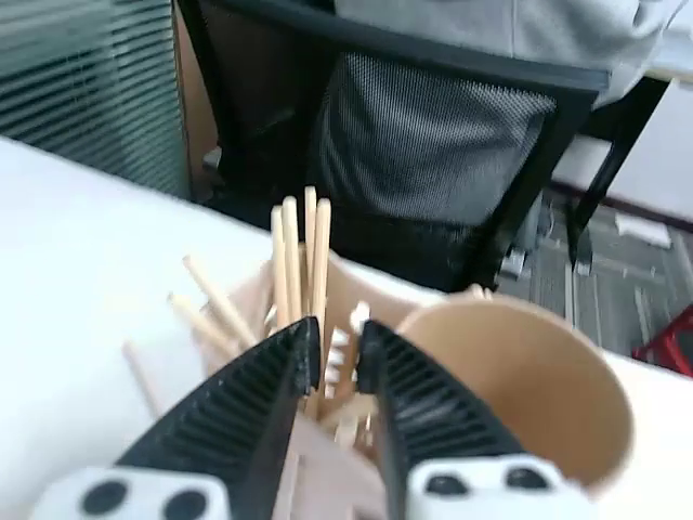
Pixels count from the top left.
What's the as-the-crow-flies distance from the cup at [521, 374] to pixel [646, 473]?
227 mm
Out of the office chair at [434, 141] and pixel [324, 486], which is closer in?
pixel [324, 486]
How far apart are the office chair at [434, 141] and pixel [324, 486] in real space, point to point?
382 mm
